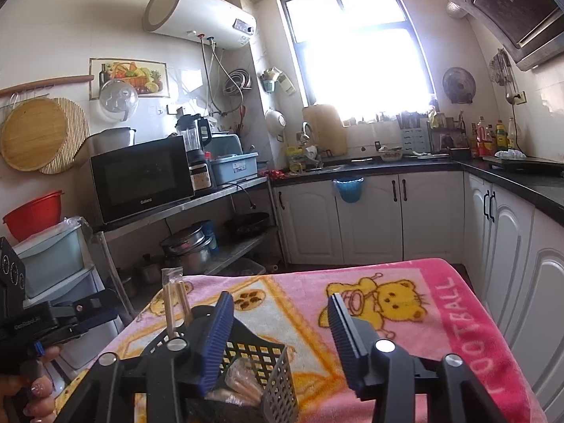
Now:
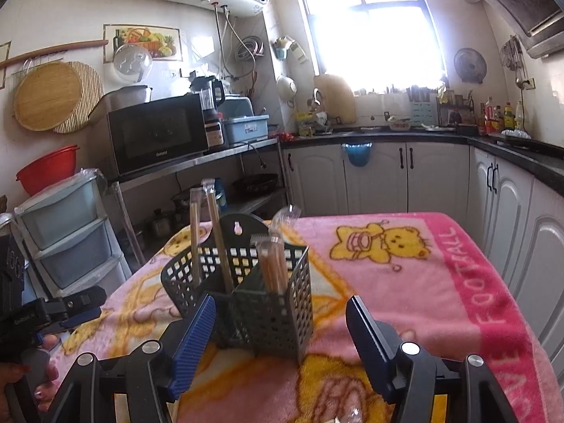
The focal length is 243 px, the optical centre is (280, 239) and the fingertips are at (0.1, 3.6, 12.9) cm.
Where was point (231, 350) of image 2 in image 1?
out of view
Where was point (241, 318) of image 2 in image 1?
[222, 404]
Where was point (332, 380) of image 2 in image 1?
out of view
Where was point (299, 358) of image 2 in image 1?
out of view
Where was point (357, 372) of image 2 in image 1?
out of view
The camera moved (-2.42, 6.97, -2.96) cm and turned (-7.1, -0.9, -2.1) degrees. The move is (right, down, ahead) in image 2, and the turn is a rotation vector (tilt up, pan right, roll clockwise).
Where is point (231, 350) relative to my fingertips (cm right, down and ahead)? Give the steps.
Same point in image 1: out of view, so can't triangulate
Depth by eye ≈ 29.3 cm
Right of the camera ≈ -6.4 cm
Down from the camera ≈ 14.8 cm
Offset = (right, down, depth) - fingertips = (-6.4, 14.8, 29.3) - (0.1, 3.6, 12.9) = (-6.5, 11.2, 16.4) cm
Would the fingertips close on that exact spot? no
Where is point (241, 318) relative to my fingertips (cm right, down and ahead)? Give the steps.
Same point in image 1: (222, 404)
Lens distortion: too large to triangulate
Depth by eye ≈ 25.7 cm
Right of the camera ≈ -4.3 cm
Down from the camera ≈ 8.7 cm
Offset = (right, down, depth) - fingertips = (-4.3, 8.7, 25.7) - (0.1, 3.6, 12.9) = (-4.4, 5.1, 12.8) cm
Would the fingertips close on that exact spot? no
